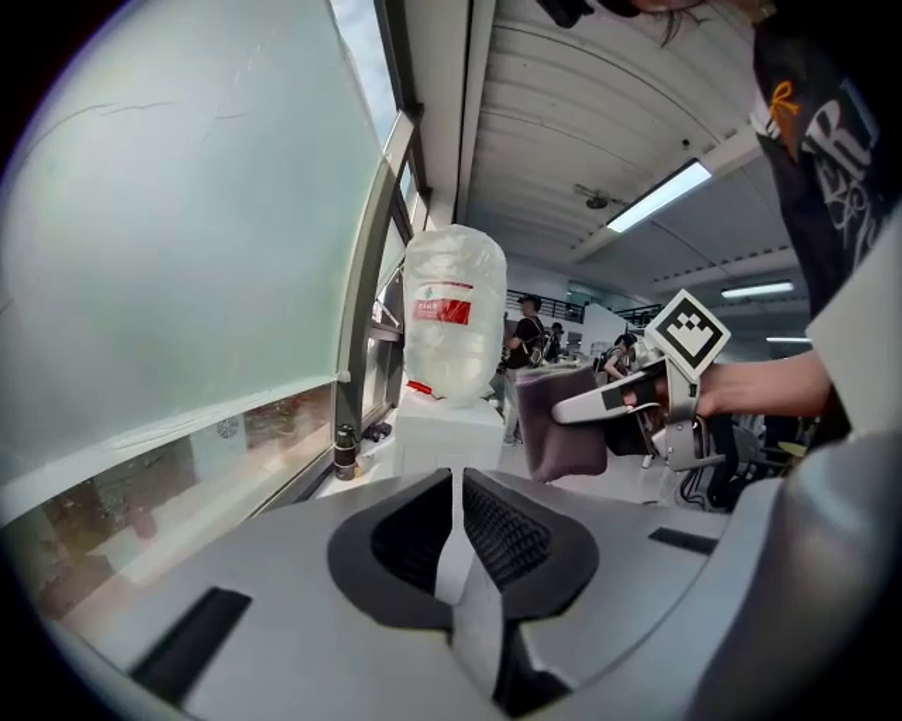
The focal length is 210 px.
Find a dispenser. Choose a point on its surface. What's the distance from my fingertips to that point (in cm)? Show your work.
Where the fingertips would meet: pixel (468, 461), depth ≈ 11.0 cm
Dispenser: pixel (444, 437), depth ≈ 50.2 cm
Ahead = object depth - fingertip depth = 50.2 - 11.0 = 39.2 cm
Right of the fingertips ≈ -3.0 cm
Down from the fingertips ≈ 12.6 cm
Straight-line distance = √(ahead² + right² + down²) = √(39.2² + (-3.0)² + 12.6²) = 41.3 cm
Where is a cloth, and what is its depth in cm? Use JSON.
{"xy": [555, 430], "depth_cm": 20.3}
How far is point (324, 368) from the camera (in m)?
0.866
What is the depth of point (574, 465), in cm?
18.1
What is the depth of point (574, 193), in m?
1.765
